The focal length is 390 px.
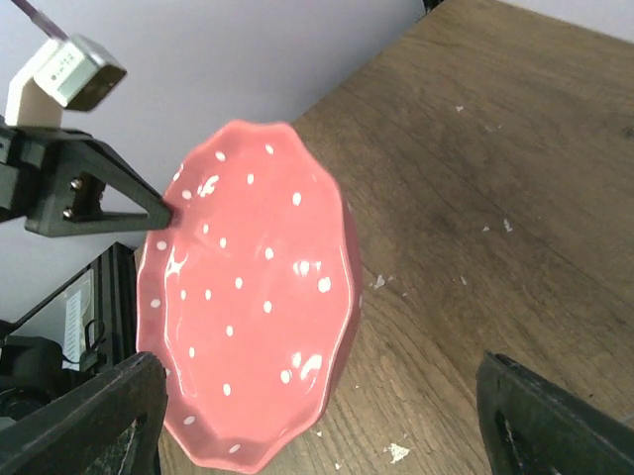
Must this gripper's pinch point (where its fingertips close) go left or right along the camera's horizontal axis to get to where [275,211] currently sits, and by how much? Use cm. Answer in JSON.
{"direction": "left", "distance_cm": 2.5}

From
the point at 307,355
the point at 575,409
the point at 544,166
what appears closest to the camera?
the point at 575,409

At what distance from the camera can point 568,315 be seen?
12.53 inches

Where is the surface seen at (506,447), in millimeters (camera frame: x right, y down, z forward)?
(40, 44, 81)

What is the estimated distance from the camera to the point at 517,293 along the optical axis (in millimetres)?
346

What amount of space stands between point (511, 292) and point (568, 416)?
1.046 ft

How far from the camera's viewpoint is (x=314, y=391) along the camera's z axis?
0.185 meters

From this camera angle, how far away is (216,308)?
25.0 cm

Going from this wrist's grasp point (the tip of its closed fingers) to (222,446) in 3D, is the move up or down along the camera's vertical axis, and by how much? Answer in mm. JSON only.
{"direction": "down", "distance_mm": 81}

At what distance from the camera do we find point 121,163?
0.278 m

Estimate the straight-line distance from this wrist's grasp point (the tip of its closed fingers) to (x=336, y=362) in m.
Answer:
0.071

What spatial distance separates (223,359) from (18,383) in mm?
335

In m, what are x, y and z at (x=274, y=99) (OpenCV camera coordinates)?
(-0.071, -0.245, 0.683)

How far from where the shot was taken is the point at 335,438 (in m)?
0.361

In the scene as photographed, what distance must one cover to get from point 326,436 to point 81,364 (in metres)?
0.431

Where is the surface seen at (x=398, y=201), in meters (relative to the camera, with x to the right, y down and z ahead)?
(0.100, -0.043, 0.461)

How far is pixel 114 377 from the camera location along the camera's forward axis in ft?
0.250

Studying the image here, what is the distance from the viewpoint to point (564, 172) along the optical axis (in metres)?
0.380

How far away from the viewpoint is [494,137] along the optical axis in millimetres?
439

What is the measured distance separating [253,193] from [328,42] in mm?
517

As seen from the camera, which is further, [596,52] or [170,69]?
[170,69]

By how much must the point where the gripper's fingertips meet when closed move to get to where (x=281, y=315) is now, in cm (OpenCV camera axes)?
(-2.0, 0.8, 11.8)

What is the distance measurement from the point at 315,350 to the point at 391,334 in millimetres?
210

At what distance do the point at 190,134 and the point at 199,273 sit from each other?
0.466m

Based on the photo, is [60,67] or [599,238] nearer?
[60,67]

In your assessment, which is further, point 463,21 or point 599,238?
point 463,21

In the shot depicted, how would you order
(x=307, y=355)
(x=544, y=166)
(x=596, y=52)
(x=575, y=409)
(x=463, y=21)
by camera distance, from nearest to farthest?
(x=575, y=409), (x=307, y=355), (x=544, y=166), (x=596, y=52), (x=463, y=21)
